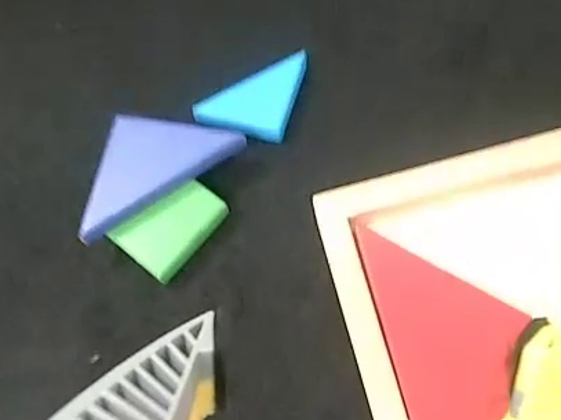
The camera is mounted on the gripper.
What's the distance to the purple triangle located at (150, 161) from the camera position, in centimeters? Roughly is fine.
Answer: around 21 cm
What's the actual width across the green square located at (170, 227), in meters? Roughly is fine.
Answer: around 0.02 m
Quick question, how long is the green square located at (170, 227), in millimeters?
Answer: around 35 mm
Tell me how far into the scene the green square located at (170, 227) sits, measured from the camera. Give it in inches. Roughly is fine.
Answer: around 8 in
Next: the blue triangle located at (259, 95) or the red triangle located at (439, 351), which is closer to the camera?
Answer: the red triangle
